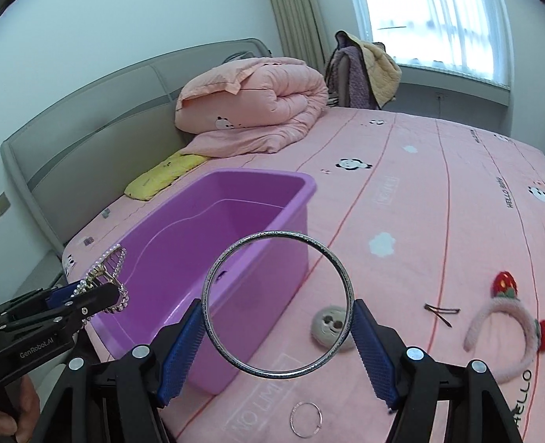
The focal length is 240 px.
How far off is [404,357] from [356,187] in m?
0.647

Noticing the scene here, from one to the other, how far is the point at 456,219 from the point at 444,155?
42.9cm

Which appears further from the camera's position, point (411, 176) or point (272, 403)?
point (411, 176)

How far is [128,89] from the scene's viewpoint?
967 millimetres

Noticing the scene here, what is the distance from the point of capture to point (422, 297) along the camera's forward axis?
0.347 m

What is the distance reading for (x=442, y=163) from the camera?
0.702m

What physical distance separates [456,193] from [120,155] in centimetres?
138.2

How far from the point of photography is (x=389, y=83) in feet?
4.754

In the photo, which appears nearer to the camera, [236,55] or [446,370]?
[446,370]

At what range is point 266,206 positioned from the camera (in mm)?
458

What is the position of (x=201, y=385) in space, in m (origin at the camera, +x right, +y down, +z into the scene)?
(-0.094, 0.208, 0.249)

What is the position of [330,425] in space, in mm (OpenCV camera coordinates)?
(75, 264, 224)

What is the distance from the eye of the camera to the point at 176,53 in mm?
1177

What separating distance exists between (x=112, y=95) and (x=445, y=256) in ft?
4.826

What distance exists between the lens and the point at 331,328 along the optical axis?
1.008 feet

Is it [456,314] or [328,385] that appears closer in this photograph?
[328,385]

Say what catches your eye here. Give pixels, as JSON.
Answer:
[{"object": "silver bangle", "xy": [277, 305]}]

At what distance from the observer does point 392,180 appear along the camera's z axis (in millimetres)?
661
